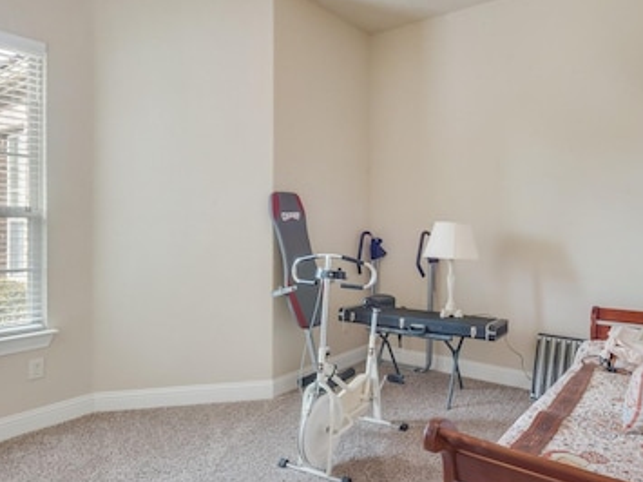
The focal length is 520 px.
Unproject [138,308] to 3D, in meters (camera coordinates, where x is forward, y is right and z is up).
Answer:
(3.50, -1.15, -0.43)

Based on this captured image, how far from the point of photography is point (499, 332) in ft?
10.4

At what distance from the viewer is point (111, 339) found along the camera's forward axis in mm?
3493

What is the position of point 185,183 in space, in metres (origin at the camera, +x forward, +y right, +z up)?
(3.51, -0.86, 0.38)

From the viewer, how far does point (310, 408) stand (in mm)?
2516

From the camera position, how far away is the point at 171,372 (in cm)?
355

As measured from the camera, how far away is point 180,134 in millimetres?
3496

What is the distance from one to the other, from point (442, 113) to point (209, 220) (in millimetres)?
1961

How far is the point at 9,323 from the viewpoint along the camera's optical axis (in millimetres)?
3183

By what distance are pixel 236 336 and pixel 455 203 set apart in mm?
1896

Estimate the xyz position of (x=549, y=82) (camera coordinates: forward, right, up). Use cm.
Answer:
(343, 161, 111)

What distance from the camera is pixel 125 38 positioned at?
135 inches

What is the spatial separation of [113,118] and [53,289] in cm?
111

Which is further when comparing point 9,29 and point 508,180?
point 508,180

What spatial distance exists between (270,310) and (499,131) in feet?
6.89

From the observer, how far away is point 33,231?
3258mm

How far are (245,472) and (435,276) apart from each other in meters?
2.09

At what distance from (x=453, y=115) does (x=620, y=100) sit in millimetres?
1206

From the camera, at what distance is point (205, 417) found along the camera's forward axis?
331 cm
